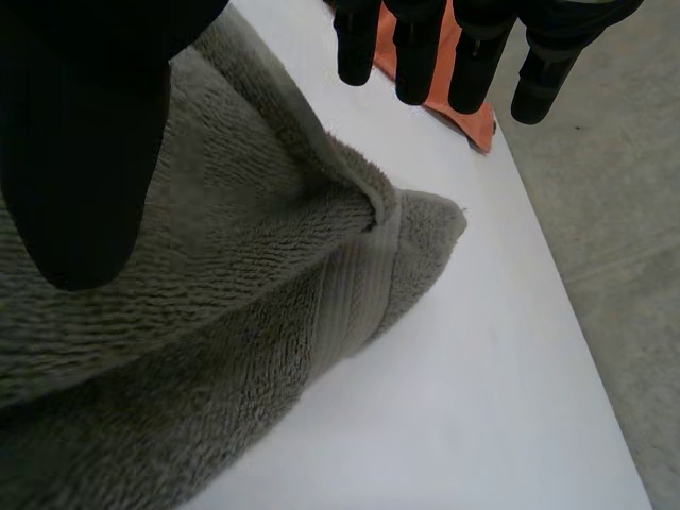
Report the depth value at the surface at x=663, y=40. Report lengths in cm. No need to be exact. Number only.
55
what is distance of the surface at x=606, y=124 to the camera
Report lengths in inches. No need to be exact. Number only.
23
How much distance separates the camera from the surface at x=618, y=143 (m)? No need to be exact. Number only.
0.56
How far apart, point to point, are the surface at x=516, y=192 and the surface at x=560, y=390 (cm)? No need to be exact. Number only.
30
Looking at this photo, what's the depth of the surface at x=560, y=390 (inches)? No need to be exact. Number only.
15
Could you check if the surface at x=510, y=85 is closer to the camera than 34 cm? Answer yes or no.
No.
